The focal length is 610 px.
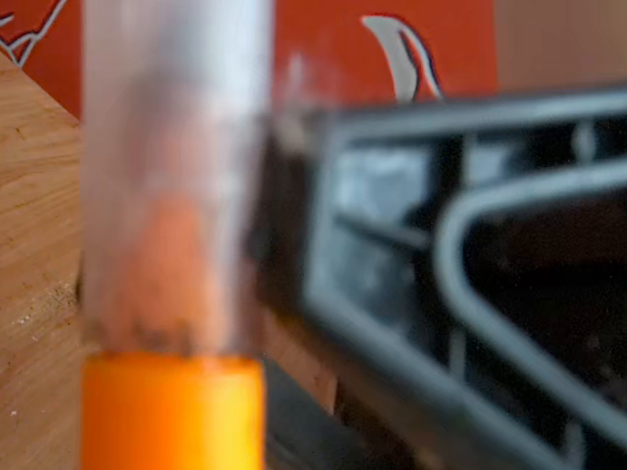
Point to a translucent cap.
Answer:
(178, 75)

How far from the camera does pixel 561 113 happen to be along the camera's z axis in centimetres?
6.2

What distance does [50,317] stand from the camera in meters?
0.375

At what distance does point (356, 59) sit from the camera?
2.141 feet

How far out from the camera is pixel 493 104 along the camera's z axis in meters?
0.058

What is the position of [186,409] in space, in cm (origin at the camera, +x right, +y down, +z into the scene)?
(-1.0, 1.3, 4.5)

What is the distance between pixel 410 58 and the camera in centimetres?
64.7

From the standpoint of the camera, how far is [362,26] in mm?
645

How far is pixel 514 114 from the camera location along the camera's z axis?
5.9 cm

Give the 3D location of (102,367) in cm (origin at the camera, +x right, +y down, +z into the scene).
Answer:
(-1.7, 1.0, 4.6)

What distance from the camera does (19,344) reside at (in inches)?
13.32
